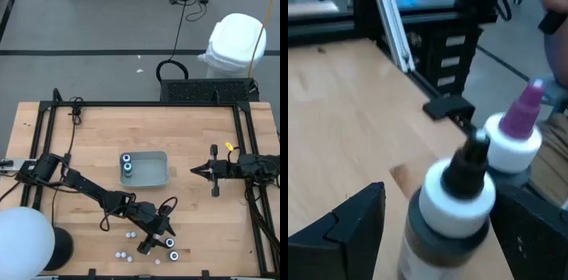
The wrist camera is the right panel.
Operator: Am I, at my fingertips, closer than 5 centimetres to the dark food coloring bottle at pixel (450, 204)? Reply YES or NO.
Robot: YES
